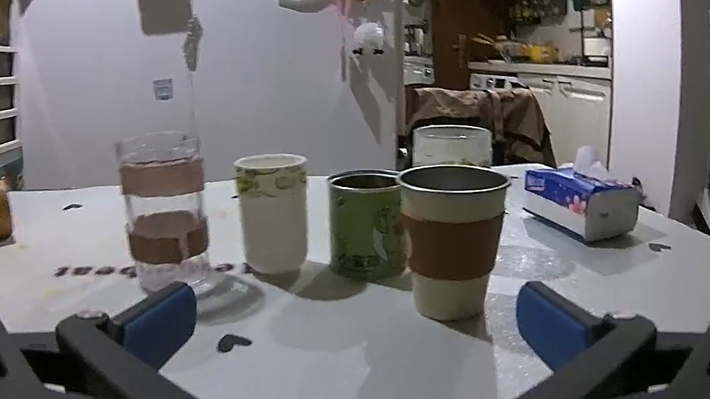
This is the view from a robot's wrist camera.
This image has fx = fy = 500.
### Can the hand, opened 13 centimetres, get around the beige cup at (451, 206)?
yes

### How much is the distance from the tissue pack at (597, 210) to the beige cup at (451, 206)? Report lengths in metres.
Approximately 0.240 metres.

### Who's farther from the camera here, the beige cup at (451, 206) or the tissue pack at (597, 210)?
The tissue pack is the farther one.

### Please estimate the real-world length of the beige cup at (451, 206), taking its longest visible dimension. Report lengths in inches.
Somewhere around 4.6 inches.

